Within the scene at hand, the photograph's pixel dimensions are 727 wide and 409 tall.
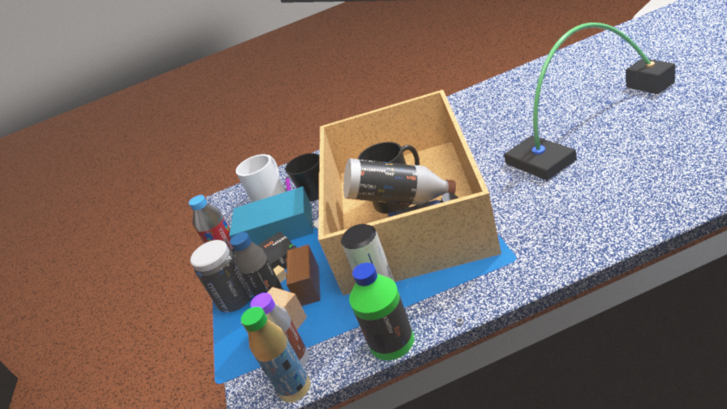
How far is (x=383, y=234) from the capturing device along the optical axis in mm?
835

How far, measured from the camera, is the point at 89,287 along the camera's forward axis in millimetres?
2551

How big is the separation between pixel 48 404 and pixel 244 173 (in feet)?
4.771

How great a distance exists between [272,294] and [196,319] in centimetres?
140.9

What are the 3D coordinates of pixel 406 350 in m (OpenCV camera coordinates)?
(0.059, 0.201, 0.767)

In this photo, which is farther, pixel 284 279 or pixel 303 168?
pixel 303 168

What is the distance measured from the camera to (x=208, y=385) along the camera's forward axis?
1.858 meters

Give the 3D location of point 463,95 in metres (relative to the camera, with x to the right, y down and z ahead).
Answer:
(0.241, -0.262, 1.339)

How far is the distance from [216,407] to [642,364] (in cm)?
156.5

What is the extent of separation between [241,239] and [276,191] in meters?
0.288

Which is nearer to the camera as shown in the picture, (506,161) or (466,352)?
(466,352)

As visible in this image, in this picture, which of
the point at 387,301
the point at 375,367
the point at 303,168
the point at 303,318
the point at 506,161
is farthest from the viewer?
the point at 303,168

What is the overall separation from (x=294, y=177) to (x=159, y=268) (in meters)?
1.638

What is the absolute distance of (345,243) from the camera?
0.785 metres

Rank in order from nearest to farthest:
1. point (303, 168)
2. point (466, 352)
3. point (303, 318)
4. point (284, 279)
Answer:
point (466, 352), point (303, 318), point (284, 279), point (303, 168)

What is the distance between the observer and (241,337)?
0.890m

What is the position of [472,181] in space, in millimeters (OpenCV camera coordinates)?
(183, -39, 935)

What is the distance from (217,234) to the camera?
1044 mm

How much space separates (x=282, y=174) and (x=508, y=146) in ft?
1.673

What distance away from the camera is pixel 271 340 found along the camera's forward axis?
702 millimetres

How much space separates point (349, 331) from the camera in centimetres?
83.4

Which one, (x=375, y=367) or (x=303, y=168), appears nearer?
(x=375, y=367)

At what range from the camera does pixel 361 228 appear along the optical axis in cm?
80.1
